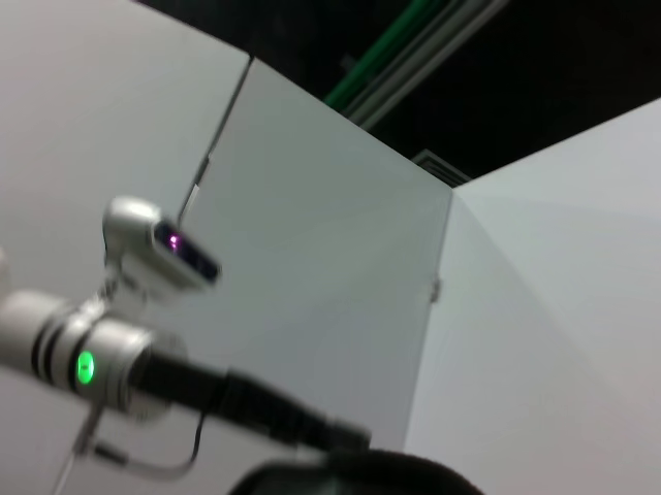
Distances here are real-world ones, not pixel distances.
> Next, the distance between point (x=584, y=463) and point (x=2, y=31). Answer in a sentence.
A straight line from point (x=584, y=463) to point (x=2, y=31) would be 0.868m long.
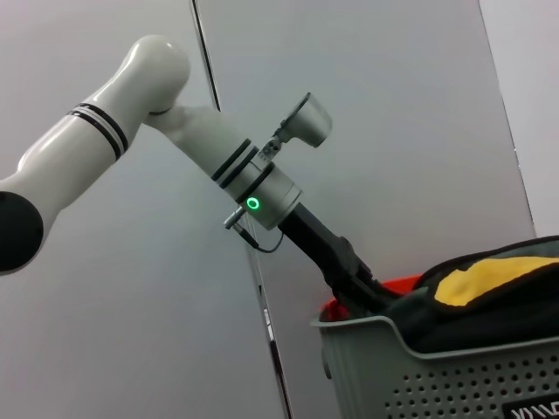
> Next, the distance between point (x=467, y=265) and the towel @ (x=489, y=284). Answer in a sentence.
A straight line from point (x=467, y=265) to the towel @ (x=489, y=284) would be 0.190m long.
